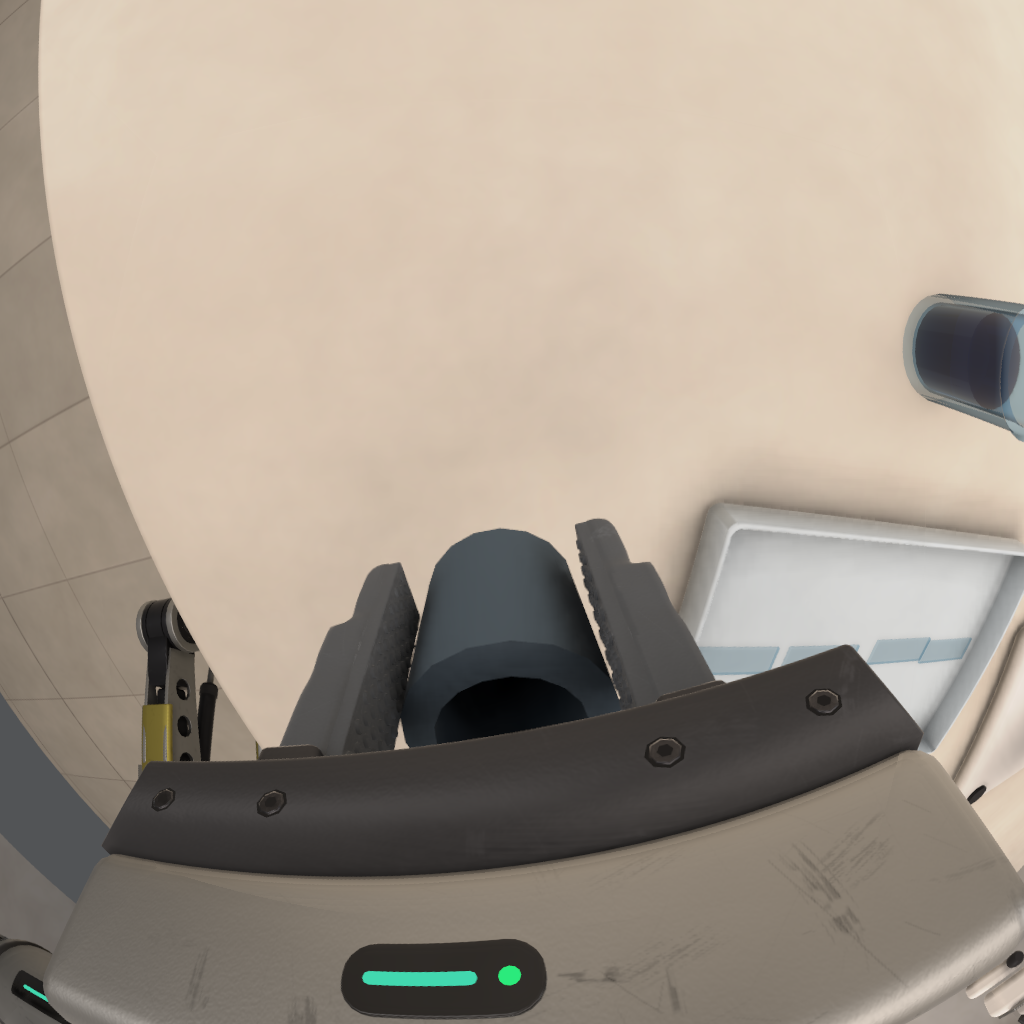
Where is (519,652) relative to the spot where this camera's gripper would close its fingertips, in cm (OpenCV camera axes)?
(0.7, 1.1, -4.6)

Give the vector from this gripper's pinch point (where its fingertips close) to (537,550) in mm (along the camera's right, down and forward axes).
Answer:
(13, -6, 1)

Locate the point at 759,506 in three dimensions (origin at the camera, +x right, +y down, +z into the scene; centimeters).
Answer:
(15.8, -0.4, 31.1)

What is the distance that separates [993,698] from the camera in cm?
41.5

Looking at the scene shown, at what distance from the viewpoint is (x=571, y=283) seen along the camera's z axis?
0.26 m

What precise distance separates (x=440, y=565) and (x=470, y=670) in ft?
0.19

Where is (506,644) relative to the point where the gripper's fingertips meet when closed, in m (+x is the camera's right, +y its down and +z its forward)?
(0.004, 0.010, -0.046)

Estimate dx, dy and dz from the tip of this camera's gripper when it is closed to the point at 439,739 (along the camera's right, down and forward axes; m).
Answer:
(-0.012, 0.037, -0.035)

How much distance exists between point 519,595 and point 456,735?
0.04 metres

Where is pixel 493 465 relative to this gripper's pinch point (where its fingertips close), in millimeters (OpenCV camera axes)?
(-5, -44, 144)

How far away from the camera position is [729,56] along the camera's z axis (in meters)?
0.20

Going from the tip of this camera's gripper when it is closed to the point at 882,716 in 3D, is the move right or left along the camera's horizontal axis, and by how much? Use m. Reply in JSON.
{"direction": "right", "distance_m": 0.049}

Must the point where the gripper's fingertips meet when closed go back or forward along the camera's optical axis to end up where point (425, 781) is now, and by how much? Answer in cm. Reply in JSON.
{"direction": "back", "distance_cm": 9.4}

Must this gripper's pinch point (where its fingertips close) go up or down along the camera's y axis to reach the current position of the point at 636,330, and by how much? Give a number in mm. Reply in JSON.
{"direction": "up", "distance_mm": 116}

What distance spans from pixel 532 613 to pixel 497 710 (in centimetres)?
4.5

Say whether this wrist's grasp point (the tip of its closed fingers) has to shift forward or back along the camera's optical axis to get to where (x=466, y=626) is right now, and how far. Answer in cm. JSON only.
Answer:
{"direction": "back", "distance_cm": 3.8}

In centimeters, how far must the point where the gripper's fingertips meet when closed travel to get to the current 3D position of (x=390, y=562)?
18.0

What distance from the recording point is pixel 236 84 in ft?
0.66

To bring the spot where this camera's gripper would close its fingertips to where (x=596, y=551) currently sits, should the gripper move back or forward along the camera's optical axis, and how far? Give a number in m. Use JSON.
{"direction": "back", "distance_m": 0.023}

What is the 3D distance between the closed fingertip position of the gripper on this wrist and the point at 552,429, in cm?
15.4
